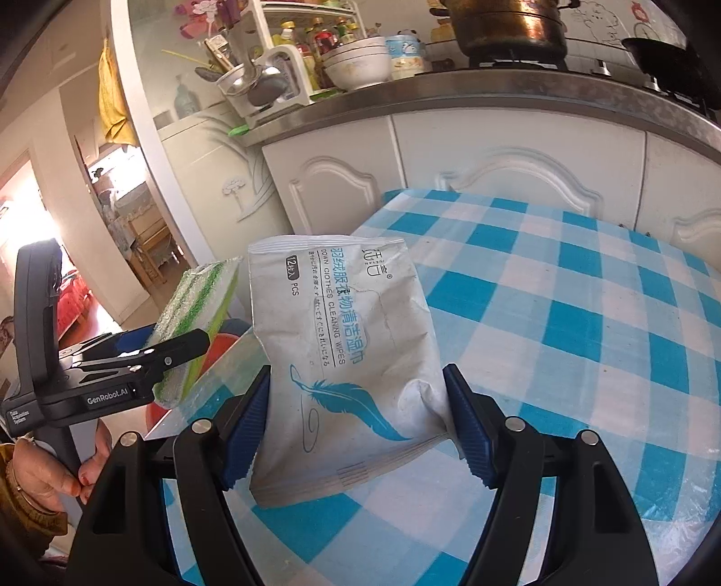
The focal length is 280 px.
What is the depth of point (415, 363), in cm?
10.6
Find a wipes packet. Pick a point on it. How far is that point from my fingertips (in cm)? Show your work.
Where the fingertips would meet: at (365, 374), depth ≈ 12.9 cm
Wipes packet: at (344, 326), depth ≈ 11.9 cm
Forward = object depth − fingertip depth = 11.9 − 12.9 = -1.0 cm
Right of the fingertips ≈ -0.9 cm
Down from the fingertips ≈ -2.4 cm
Distance = √(forward² + right² + down²) = √((-1.0)² + (-0.9)² + (-2.4)²) = 2.8 cm
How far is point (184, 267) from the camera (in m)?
2.253
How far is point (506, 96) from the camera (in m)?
0.254
